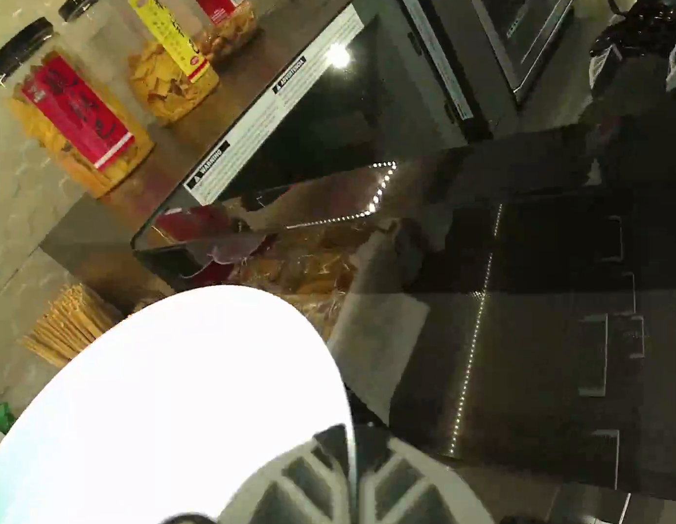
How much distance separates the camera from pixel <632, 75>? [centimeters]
Somewhere near 54.5cm.
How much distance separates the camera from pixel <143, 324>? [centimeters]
Somewhere near 19.4cm.
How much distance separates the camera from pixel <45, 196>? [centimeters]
Somewhere near 62.4cm.
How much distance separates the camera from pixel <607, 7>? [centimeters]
Somewhere near 84.4cm.
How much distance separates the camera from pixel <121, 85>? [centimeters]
Somewhere near 56.7cm.
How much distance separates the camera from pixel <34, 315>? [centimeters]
Somewhere near 61.3cm.
